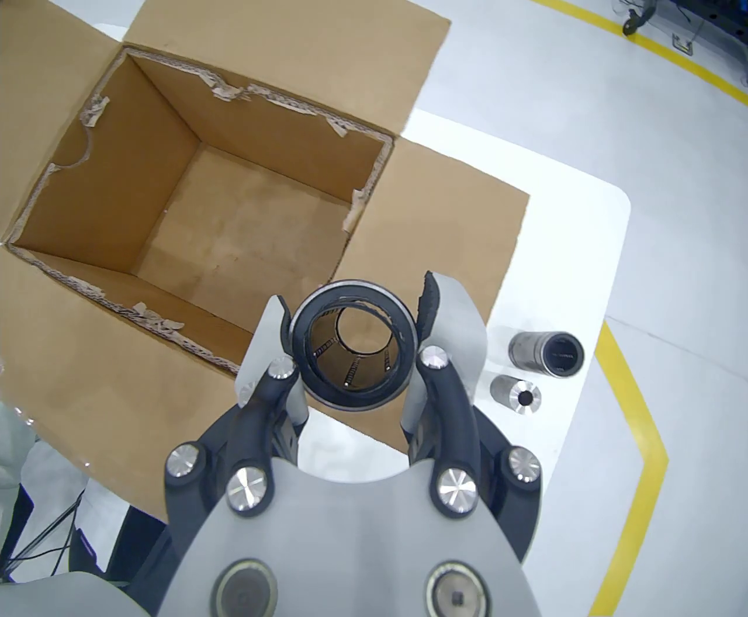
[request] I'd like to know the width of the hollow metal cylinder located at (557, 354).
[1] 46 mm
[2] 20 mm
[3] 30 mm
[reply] 1
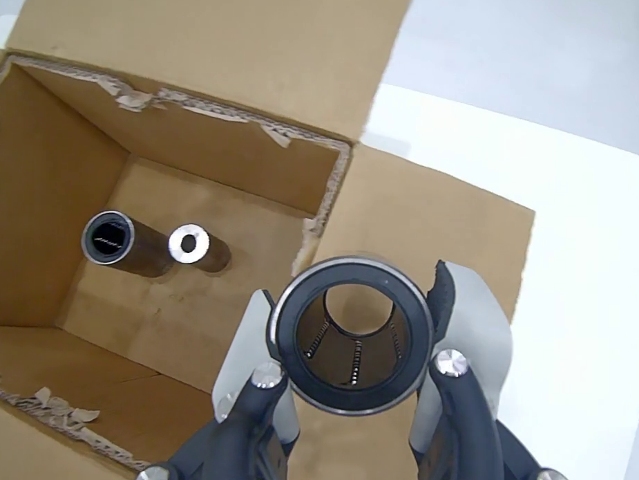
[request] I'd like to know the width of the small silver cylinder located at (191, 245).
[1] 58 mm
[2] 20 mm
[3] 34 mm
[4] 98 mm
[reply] 3
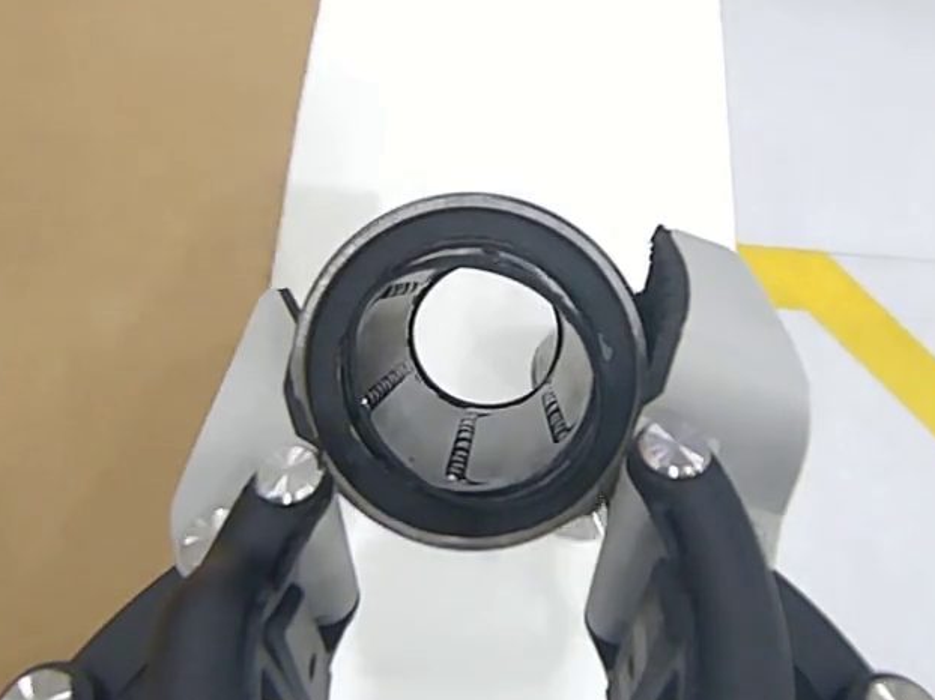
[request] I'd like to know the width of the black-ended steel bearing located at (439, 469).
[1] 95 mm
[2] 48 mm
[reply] 2
